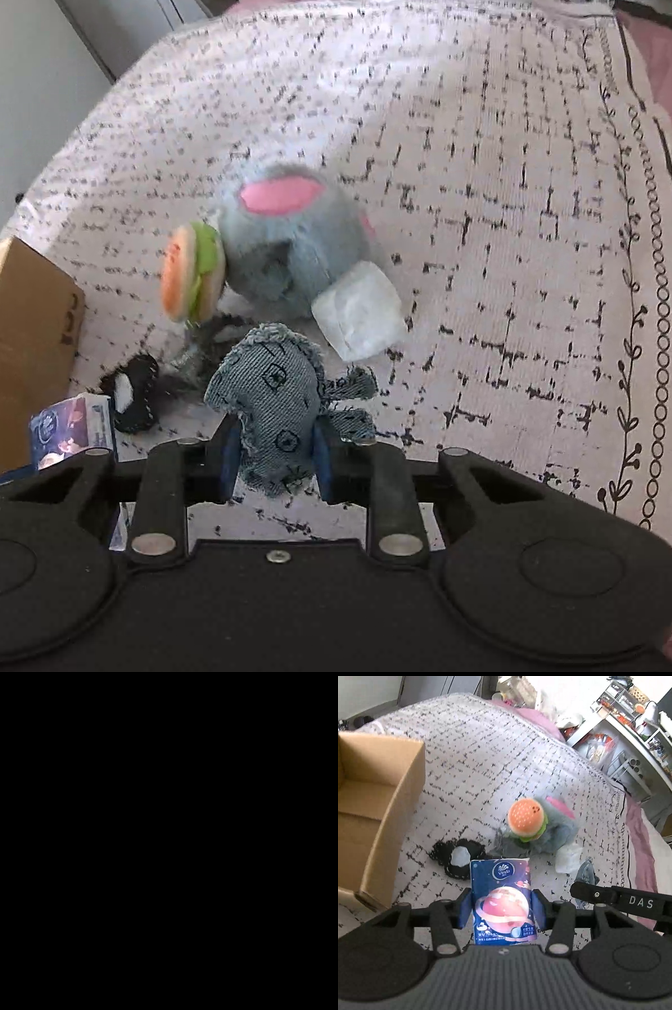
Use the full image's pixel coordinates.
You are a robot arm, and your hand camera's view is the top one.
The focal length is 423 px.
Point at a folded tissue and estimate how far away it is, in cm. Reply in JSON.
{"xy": [359, 309], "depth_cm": 20.8}
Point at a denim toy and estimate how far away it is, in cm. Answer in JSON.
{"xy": [278, 406], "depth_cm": 13.0}
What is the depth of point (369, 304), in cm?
20.7
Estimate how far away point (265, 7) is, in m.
0.541
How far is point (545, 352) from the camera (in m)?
0.202
